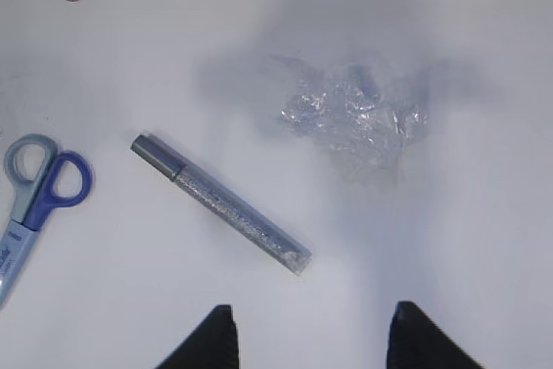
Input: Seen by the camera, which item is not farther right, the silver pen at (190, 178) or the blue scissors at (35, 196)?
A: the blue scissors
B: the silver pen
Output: A: the blue scissors
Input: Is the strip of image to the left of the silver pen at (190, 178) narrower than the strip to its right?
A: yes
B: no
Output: A: yes
